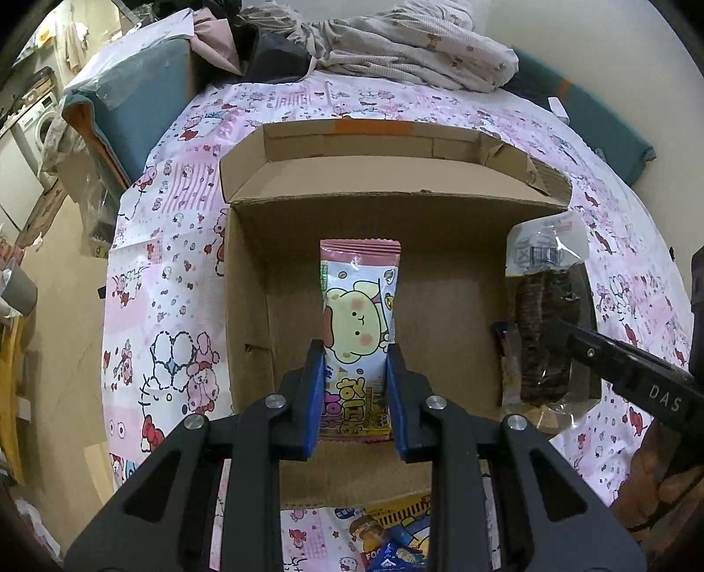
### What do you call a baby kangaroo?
A joey

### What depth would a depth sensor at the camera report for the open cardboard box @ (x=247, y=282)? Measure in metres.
0.173

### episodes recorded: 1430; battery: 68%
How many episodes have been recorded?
1430 episodes have been recorded.

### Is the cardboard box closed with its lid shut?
No, it's open.

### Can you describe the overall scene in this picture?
A black gripper with blue-lined fingers is reaching over an open cardboard box, with a cartoon-covered packet between its fingers. The box sits on a bed with a pink and white cartoon-print sheet, and a crumpled blanket lies behind it. Another packet with dark contents is at the right, and part of a room with a washing machine shows at the upper left.

